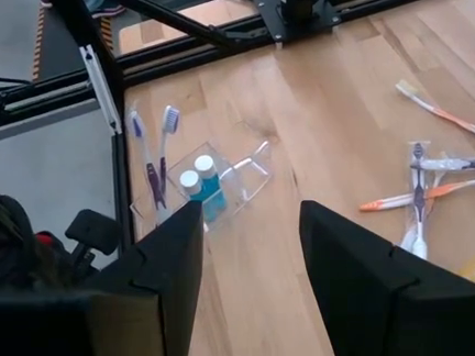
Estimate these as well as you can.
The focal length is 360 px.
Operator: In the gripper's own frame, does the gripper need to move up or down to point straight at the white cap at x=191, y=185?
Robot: down
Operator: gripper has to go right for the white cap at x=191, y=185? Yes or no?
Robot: no
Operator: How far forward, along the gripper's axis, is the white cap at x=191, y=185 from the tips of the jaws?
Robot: 285 mm
